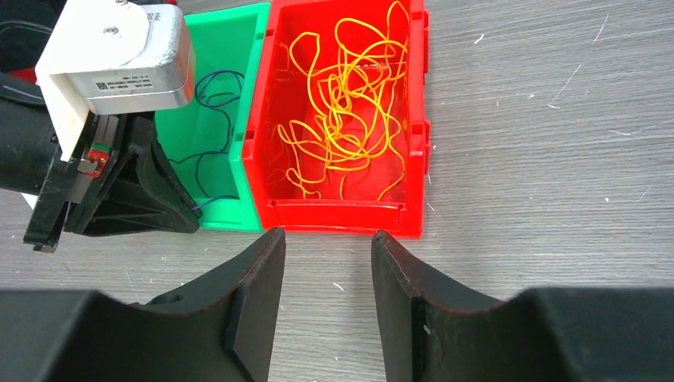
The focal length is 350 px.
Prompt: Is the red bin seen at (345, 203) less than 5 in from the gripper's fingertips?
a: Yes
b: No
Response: a

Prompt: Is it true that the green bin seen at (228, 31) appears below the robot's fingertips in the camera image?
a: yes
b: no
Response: b

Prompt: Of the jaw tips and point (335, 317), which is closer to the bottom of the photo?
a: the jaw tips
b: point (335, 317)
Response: b

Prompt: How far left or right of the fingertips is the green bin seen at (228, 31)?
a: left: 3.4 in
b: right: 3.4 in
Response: a

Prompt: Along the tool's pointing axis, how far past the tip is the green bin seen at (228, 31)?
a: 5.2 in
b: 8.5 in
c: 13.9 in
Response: b

